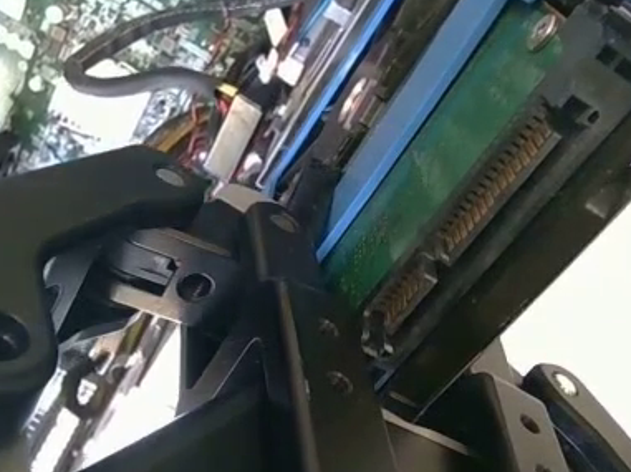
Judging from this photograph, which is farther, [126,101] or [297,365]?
[126,101]

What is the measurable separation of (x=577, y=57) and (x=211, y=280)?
0.212 ft

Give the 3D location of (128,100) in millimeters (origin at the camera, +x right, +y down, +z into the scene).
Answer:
(-100, -73, 355)

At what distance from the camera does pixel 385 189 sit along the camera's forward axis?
0.12m

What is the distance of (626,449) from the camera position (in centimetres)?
10.6

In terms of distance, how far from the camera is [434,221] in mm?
102

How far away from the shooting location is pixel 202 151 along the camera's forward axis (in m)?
0.31

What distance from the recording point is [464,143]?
103 millimetres

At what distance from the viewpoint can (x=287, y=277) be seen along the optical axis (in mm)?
101

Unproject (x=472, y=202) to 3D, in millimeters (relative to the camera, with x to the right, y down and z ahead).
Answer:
(24, -5, 99)

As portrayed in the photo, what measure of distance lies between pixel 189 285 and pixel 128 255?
1.4 cm

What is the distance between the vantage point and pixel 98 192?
9.8cm

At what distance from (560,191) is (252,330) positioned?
0.159 ft

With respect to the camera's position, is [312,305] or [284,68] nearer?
[312,305]

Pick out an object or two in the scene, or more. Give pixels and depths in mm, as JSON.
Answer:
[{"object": "disk", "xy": [459, 171], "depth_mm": 101}]

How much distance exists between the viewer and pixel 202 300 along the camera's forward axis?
109 millimetres

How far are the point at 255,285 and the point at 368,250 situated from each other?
2.4 cm

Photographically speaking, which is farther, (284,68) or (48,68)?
(48,68)
